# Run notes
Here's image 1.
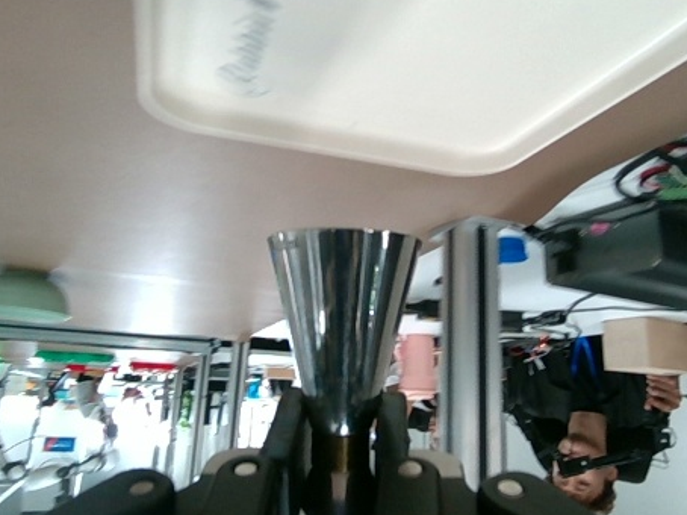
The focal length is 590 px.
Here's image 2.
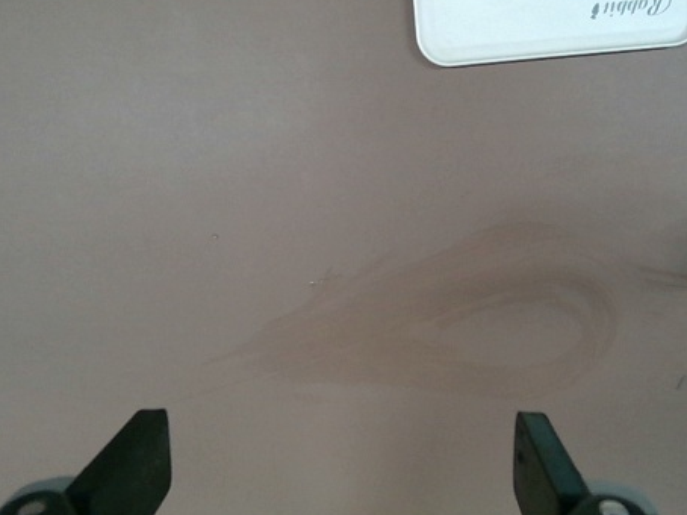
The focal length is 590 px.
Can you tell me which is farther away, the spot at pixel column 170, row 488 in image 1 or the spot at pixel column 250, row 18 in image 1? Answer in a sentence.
Comparing the spot at pixel column 170, row 488 in image 1 with the spot at pixel column 250, row 18 in image 1, the object at greater depth is the spot at pixel column 250, row 18 in image 1.
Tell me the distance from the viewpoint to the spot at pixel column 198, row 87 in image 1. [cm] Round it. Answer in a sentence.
From where the picture was taken, the spot at pixel column 198, row 87 in image 1 is about 31 cm away.
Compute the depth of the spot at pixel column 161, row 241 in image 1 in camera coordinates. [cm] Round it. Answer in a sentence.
From where the picture was taken, the spot at pixel column 161, row 241 in image 1 is about 65 cm away.
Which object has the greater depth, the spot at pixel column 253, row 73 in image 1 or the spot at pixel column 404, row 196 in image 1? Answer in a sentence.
Given the spot at pixel column 253, row 73 in image 1 and the spot at pixel column 404, row 196 in image 1, the farther one from the lens is the spot at pixel column 404, row 196 in image 1.
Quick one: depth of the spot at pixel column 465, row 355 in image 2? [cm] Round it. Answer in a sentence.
The depth at the spot at pixel column 465, row 355 in image 2 is 68 cm.
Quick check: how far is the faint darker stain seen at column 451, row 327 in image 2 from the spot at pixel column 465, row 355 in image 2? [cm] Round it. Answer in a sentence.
The estimated distance from the spot at pixel column 465, row 355 in image 2 to the faint darker stain seen at column 451, row 327 in image 2 is 4 cm.
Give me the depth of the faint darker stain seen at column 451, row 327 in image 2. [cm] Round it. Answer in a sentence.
The range from the camera to the faint darker stain seen at column 451, row 327 in image 2 is 68 cm.
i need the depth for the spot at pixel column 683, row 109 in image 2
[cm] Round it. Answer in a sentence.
Along the camera's viewing axis, the spot at pixel column 683, row 109 in image 2 is 61 cm out.
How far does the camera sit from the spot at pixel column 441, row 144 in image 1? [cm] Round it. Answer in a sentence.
The distance between the camera and the spot at pixel column 441, row 144 in image 1 comes out to 36 cm.
